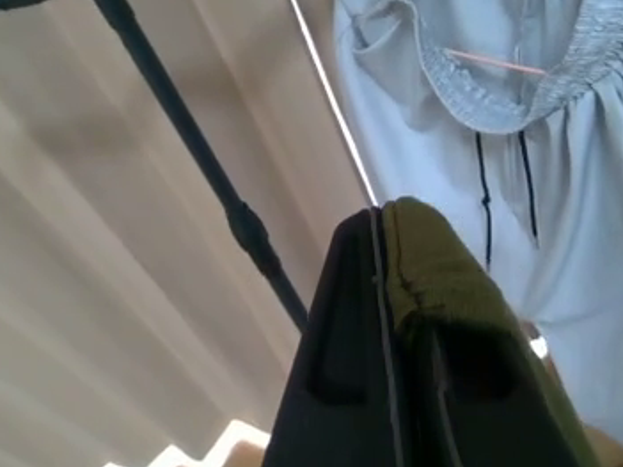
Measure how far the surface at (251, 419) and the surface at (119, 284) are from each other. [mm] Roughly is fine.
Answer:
About 492 mm
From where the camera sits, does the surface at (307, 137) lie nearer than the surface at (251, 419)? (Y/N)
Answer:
Y
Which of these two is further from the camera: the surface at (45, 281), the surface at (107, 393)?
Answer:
The surface at (107, 393)
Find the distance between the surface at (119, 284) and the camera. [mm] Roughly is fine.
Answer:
About 932 mm
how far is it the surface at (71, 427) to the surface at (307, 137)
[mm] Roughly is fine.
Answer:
About 787 mm
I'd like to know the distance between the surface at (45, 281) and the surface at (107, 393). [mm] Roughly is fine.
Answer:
About 313 mm
